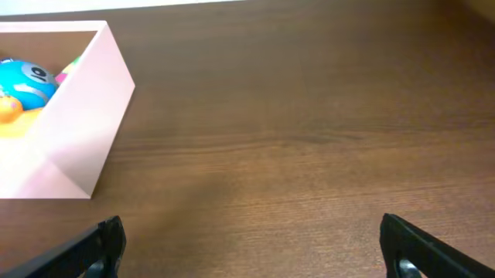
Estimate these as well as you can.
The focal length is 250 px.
How far do I shift left or right to line up with the blue ball @ (28, 83)?
(1) right 0.234 m (2) left 0.234 m
Answer:
2
What lateral offset do the fingertips have to make up to be aligned with the yellow toy @ (18, 119)?
(1) right 0.236 m (2) left 0.236 m
Answer:
2
How deep is the yellow toy @ (18, 119) relative to the fingertips, in the gripper's pointing direction?
(1) 0.168 m (2) 0.327 m
Answer:
1
